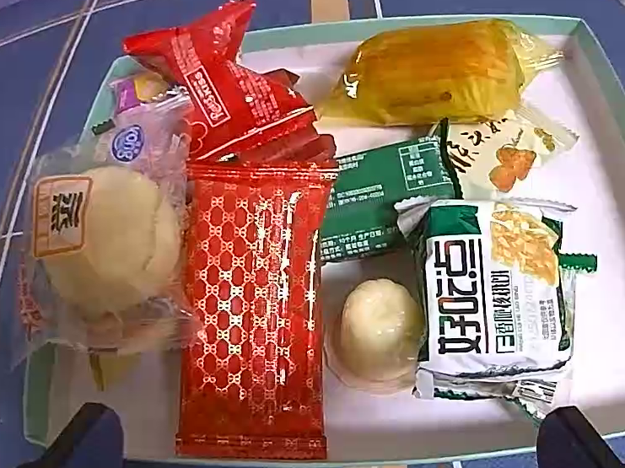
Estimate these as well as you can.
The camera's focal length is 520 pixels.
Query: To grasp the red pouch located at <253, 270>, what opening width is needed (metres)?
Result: 0.048 m wide.
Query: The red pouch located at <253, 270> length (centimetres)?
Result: Looks like 11.2 cm.
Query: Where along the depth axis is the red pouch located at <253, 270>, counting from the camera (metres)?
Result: Roughly 0.190 m.
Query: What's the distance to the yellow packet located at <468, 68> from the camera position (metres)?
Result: Its depth is about 0.210 m.
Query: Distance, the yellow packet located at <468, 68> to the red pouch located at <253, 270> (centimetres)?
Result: About 12.6 cm.
